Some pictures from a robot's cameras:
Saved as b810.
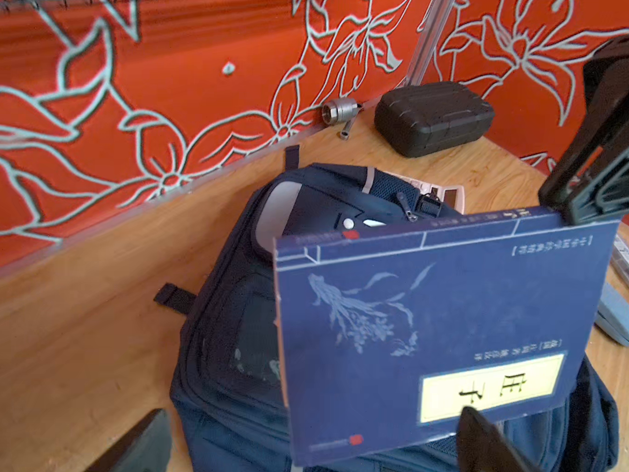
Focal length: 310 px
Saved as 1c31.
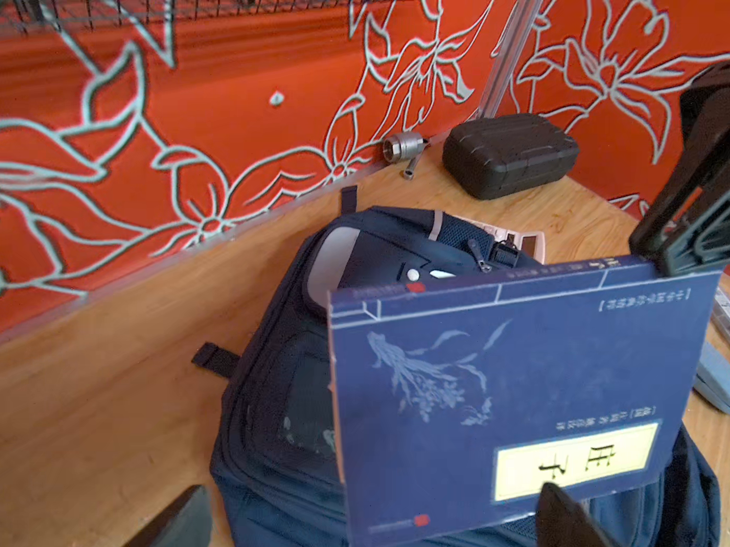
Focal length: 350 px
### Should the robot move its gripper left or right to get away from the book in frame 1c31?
left

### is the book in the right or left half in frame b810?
right

